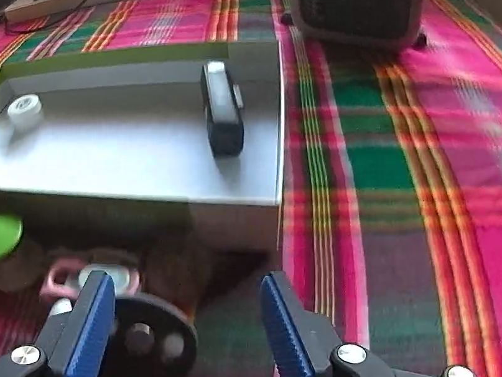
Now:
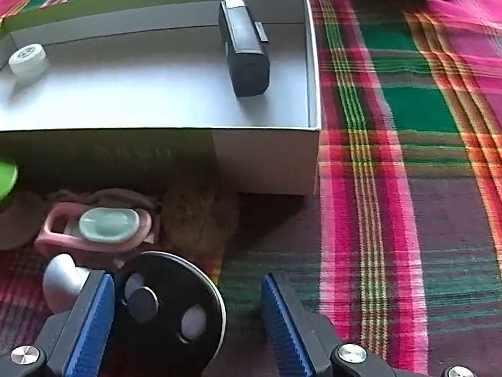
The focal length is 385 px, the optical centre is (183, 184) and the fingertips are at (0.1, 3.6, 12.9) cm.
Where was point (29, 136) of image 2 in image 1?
[31, 197]
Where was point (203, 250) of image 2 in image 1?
[180, 301]
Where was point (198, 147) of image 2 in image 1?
[177, 213]
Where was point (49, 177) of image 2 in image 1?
[47, 228]
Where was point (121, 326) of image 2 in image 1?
[115, 354]
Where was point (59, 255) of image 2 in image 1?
[59, 300]
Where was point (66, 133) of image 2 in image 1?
[63, 198]
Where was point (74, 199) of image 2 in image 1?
[72, 255]
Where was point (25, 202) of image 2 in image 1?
[27, 251]
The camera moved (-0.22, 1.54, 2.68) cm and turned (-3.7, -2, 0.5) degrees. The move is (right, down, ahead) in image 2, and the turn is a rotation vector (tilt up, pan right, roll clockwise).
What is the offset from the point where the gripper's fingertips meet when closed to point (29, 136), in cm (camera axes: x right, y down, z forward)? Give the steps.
Same point in image 1: (31, 197)
Lens distortion: too large to triangulate
Depth ≈ 15.6 cm
Right of the camera ≈ -6.7 cm
Down from the camera ≈ -2.1 cm
From the fingertips = (right, down, depth) − fingertips = (-6.7, -2.1, 15.6) − (0.1, 3.6, 12.9) = (-6.8, -5.7, 2.7) cm
Would the fingertips close on that exact spot? no
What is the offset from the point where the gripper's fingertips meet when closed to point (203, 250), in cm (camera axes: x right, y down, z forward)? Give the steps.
Same point in image 1: (180, 301)
Lens distortion: too large to triangulate
Depth ≈ 13.3 cm
Right of the camera = (x − centre x) × depth / focal length = (203 − 183) × 13.3 / 385 = 0.7 cm
Down from the camera = (y − centre y) × depth / focal length = (250 − 184) × 13.3 / 385 = 2.3 cm
From the fingertips = (right, down, depth) − fingertips = (0.7, 2.3, 13.3) − (0.1, 3.6, 12.9) = (0.6, -1.3, 0.4) cm
Would the fingertips close on that exact spot? maybe
